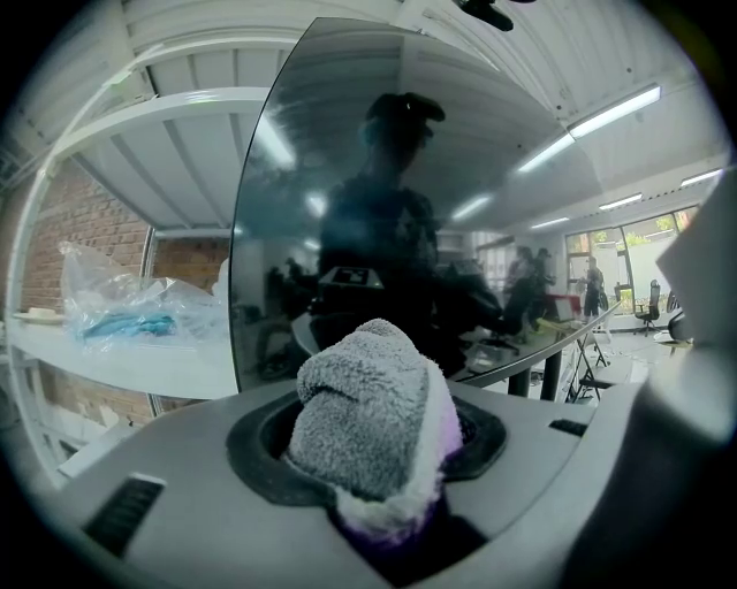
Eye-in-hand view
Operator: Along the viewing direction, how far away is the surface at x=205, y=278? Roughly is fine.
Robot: 26 inches
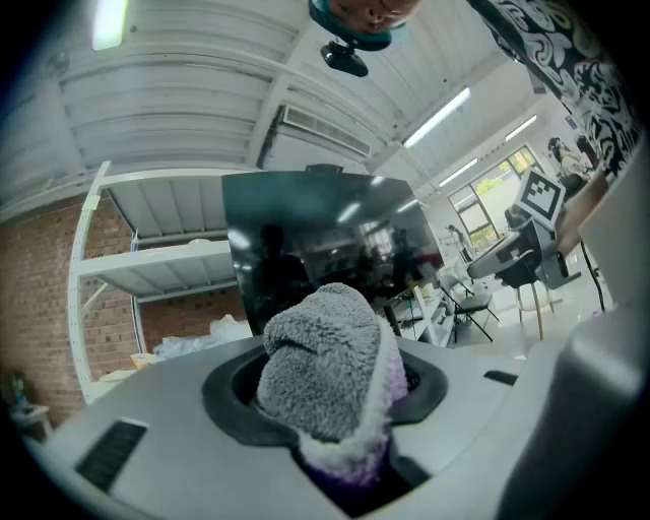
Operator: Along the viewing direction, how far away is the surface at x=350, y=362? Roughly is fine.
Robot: 2 inches
